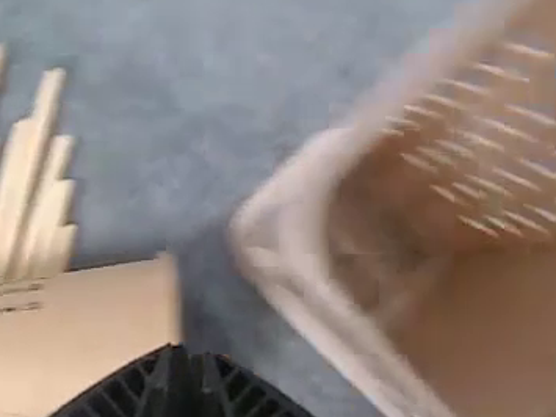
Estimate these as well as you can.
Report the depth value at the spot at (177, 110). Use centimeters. approx. 27.4 cm
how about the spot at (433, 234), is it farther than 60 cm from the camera no
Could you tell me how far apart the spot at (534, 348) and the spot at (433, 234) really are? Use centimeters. approx. 10.0 cm
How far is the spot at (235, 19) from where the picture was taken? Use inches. approx. 11.0 in
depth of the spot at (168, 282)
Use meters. approx. 0.209 m
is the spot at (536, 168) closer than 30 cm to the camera yes
